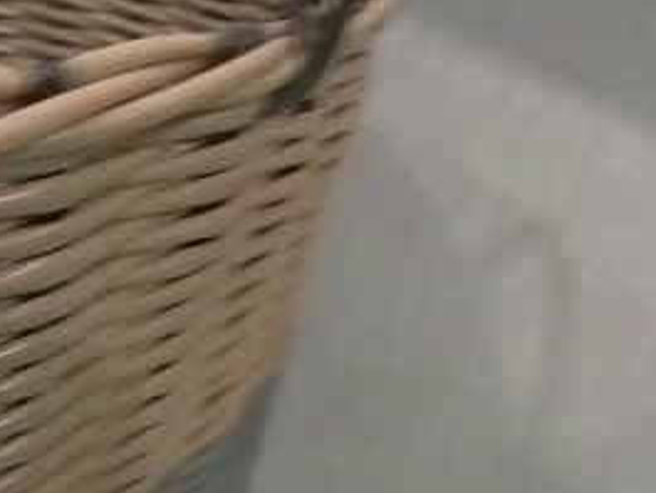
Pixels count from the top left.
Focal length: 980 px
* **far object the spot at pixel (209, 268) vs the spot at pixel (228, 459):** the spot at pixel (228, 459)
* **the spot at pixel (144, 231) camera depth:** 8 in
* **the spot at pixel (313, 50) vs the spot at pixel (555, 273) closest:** the spot at pixel (313, 50)
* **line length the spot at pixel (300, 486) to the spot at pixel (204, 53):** 21 in
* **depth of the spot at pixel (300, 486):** 27 in
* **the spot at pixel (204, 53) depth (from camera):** 7 in
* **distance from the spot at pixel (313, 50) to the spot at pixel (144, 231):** 2 in
